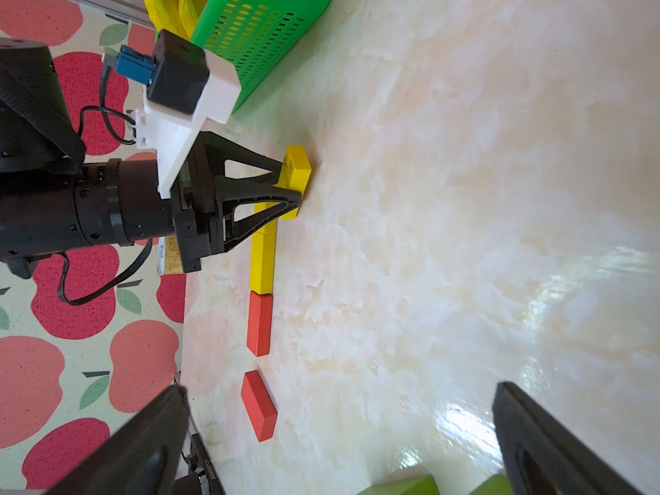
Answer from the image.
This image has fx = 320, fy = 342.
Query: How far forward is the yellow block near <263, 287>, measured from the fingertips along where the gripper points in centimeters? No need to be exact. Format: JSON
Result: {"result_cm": 21}
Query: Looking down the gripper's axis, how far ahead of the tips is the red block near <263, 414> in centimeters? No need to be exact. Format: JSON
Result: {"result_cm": 15}
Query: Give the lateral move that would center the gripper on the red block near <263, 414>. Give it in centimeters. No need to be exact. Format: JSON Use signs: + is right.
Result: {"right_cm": -7}
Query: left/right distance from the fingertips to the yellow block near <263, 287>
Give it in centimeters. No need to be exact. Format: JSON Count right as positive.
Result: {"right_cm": -8}
